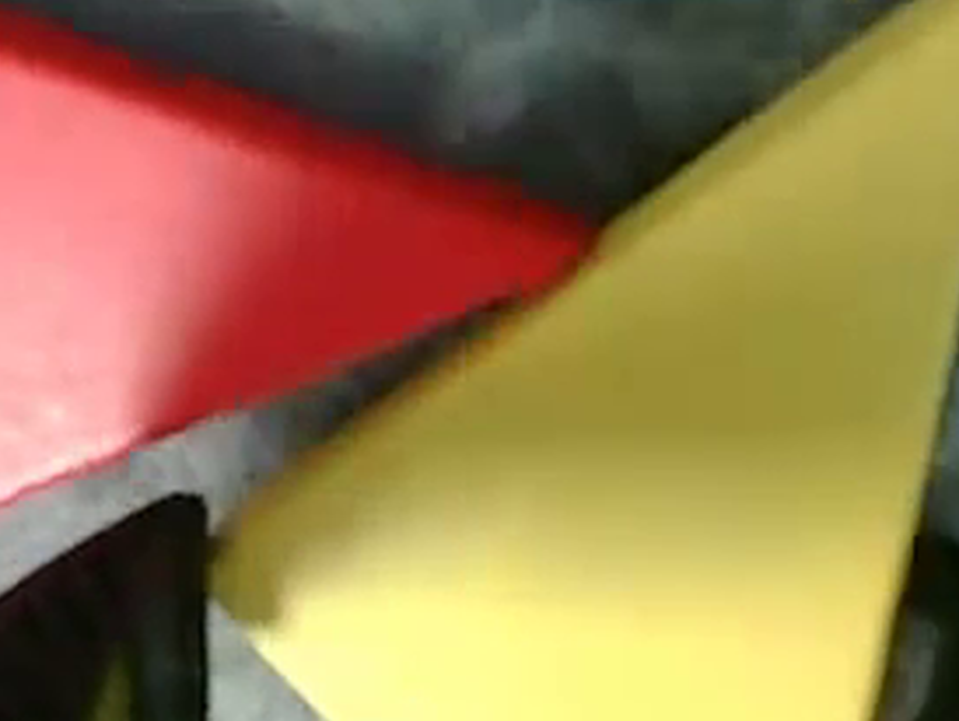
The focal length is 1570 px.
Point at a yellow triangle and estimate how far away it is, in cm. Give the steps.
Location: (582, 586)
Opposite edges: (364, 417), (908, 536)
Apparent span = sqrt((908 - 364)**2 + (536 - 417)**2) = 557 px
Physical span ~ 3.7 cm
Distance from the camera = focal length * physical span / apparent span = 1570 * 3.7 / 557 = 10.4 cm
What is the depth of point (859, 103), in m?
0.094
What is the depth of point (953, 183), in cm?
9.4
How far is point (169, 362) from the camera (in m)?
0.112
